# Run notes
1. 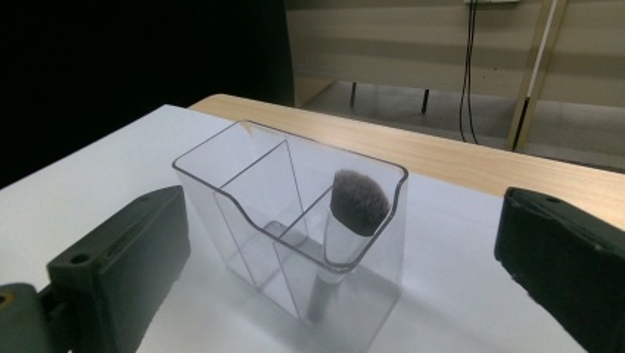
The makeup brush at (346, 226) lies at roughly 11 cm from the camera.
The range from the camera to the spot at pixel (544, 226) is 7 cm.
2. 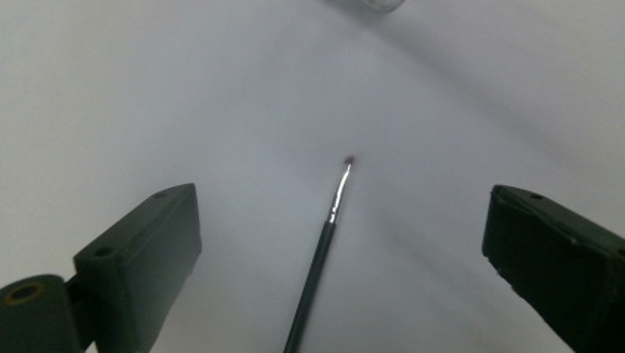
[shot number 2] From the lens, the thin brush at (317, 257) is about 15 cm away.
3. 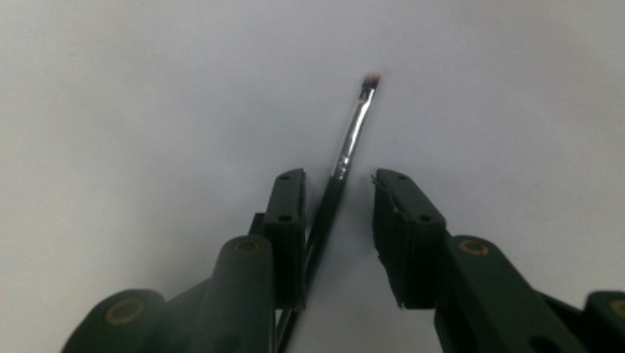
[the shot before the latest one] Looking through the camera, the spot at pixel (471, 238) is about 15 cm away.
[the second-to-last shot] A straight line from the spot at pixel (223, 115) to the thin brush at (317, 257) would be 9 cm long.
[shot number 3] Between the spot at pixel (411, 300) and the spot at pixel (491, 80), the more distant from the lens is the spot at pixel (491, 80).
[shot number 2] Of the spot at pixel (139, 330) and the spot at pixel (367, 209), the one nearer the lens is the spot at pixel (139, 330).
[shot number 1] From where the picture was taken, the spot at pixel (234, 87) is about 114 cm away.
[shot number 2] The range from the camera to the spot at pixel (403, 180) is 16 cm.
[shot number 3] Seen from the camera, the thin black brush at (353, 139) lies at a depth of 11 cm.
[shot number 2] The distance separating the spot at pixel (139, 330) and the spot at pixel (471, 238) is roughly 14 cm.
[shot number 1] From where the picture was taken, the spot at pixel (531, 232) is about 7 cm away.
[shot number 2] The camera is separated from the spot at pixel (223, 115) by 18 cm.
